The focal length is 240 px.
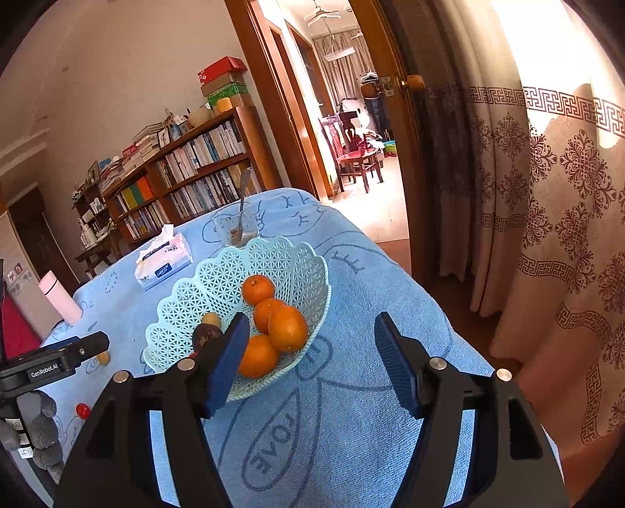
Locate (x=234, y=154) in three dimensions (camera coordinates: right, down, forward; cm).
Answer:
(-42.7, -57.6, 123.4)

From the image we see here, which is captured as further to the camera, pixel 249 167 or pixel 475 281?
pixel 249 167

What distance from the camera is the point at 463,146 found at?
700mm

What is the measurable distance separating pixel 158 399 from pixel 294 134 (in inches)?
56.33

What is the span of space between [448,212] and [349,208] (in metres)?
1.558

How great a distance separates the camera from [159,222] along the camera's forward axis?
5.428 ft

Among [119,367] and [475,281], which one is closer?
[119,367]

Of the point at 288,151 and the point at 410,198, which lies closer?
the point at 410,198

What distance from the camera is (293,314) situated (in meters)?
0.197

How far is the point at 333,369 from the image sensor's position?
18.3cm

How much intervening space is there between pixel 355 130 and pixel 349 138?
0.136 metres

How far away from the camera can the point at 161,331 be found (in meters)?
0.233

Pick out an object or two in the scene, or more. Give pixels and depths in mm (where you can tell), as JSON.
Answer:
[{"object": "basket", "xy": [219, 281], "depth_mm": 308}, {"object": "patterned curtain", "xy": [547, 219]}]

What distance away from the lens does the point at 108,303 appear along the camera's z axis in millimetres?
414

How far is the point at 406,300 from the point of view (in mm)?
194

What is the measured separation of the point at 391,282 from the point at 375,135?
11.310 feet

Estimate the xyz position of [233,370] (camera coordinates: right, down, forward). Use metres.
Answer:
(-0.032, 0.048, 0.089)

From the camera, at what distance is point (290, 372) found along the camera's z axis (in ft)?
0.649
